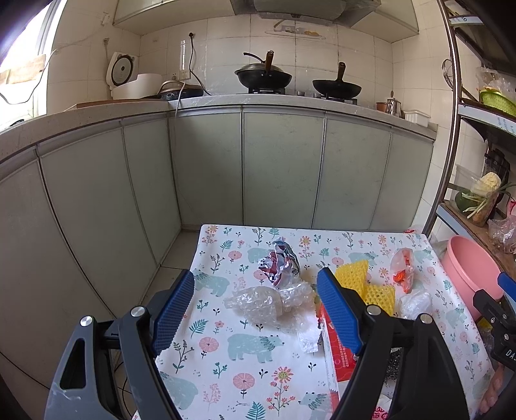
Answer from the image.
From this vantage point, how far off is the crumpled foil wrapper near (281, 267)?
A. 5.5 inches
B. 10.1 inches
B. 10.1 inches
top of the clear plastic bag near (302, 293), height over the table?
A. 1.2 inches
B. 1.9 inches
B. 1.9 inches
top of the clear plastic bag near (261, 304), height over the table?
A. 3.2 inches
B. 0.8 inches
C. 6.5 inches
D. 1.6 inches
D. 1.6 inches
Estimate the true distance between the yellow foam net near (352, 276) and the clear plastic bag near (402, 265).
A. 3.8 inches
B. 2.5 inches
A. 3.8 inches
